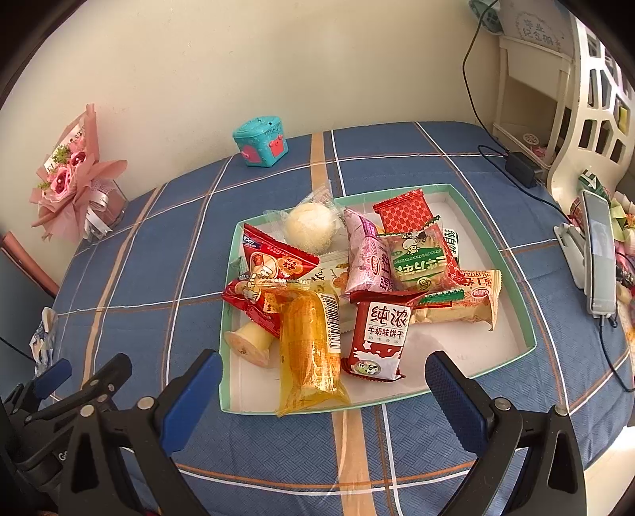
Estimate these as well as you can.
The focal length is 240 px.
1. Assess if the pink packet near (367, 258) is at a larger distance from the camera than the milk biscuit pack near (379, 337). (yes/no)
Yes
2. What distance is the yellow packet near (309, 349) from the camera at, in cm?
16.9 centimetres, roughly.
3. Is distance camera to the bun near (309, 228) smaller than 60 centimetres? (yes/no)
Yes
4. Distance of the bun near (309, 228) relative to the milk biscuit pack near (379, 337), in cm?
Estimated: 13.3 centimetres.
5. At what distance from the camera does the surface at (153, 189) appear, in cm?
About 53.3 centimetres.
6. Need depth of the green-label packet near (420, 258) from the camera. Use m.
0.194 metres, roughly.
